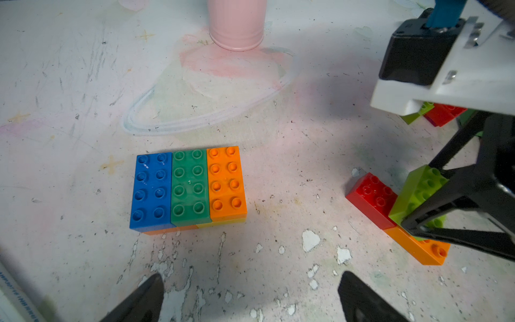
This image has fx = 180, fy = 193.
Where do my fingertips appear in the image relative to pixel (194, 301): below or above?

above

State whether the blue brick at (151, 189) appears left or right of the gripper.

left

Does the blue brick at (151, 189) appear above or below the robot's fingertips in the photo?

above

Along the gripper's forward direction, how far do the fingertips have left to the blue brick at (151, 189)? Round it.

7 centimeters

